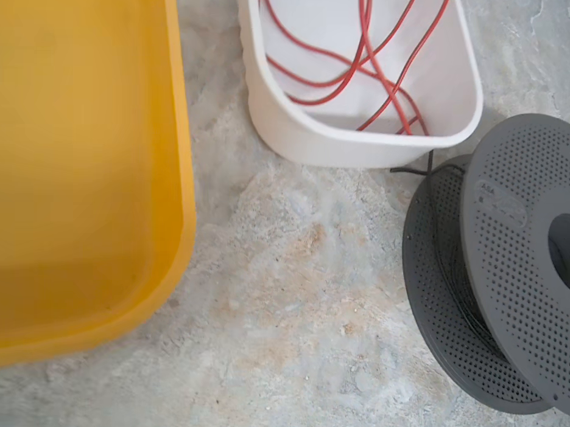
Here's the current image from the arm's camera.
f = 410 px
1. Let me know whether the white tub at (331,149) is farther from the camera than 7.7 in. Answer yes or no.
yes
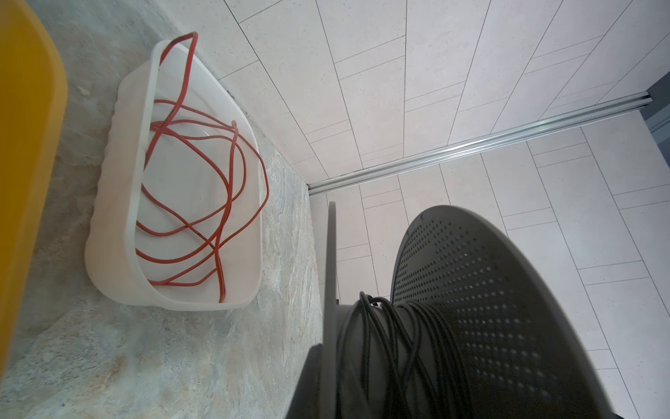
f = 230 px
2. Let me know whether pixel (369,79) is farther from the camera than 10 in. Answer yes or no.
yes
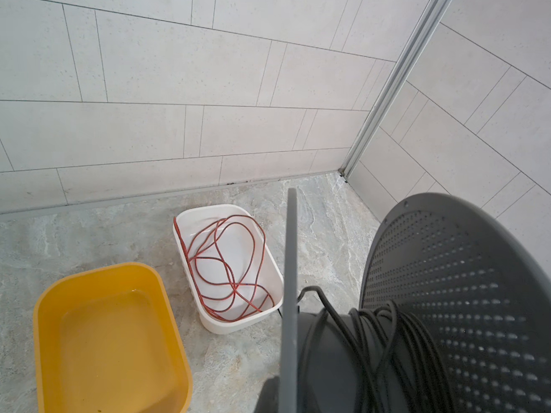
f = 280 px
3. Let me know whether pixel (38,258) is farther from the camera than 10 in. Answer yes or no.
yes
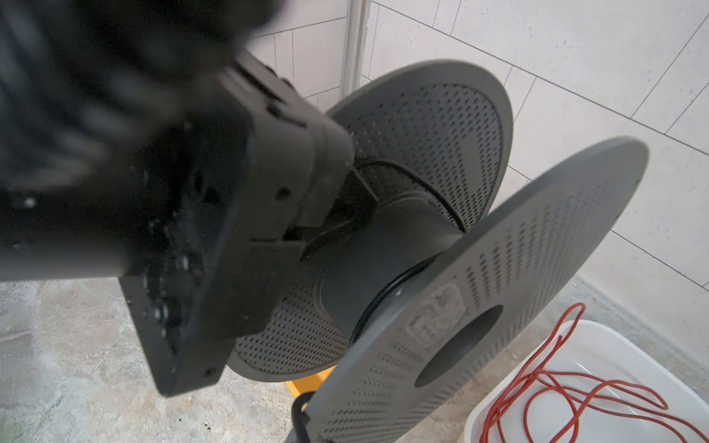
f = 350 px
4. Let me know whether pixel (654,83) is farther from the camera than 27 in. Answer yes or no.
no
